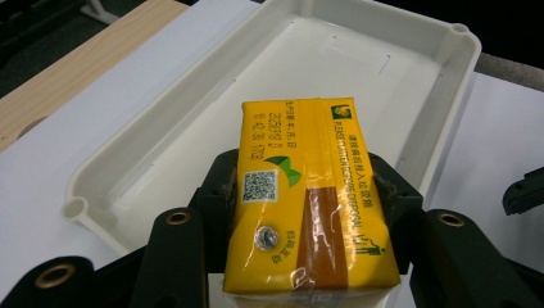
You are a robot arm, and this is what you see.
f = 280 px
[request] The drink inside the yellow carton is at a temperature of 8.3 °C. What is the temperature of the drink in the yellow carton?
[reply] 8.3 °C
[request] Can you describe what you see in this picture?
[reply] A black gripper holds a yellow carton with printed text and a QR code, with a white tray on a white surface behind it.
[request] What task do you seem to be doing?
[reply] I seem to be moving a yellow carton into or out of a white tray.
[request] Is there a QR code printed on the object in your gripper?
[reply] Yes, there is a QR code printed on it.
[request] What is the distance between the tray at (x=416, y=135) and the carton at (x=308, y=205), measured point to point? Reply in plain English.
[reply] I'd say 19.6 centimeters.
